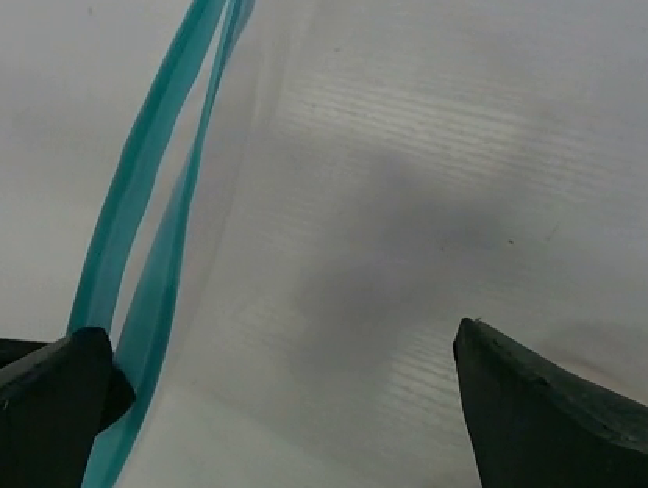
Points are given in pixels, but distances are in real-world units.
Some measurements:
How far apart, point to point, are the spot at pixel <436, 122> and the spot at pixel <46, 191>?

Somewhere around 9.6 inches.

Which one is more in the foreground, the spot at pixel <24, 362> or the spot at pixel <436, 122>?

The spot at pixel <24, 362> is closer to the camera.

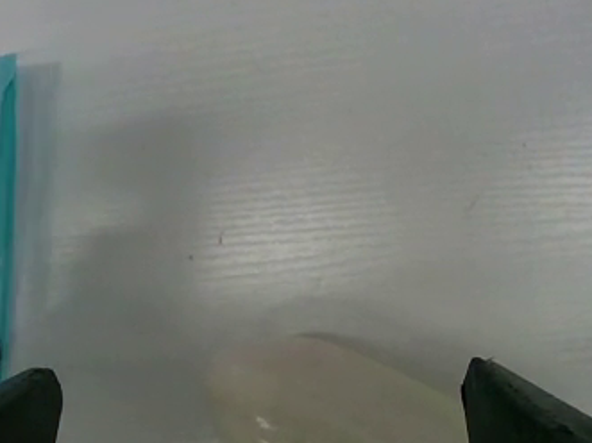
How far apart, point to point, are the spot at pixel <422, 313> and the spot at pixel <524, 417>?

Somewhere around 5.6 inches.

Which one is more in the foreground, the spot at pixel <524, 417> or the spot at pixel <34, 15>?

The spot at pixel <524, 417> is closer to the camera.

